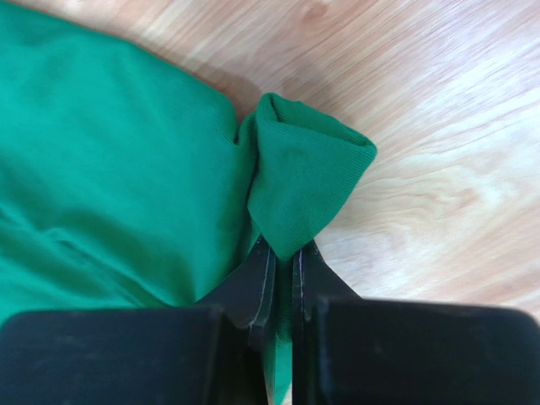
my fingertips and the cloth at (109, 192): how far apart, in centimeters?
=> 9.1 centimeters.
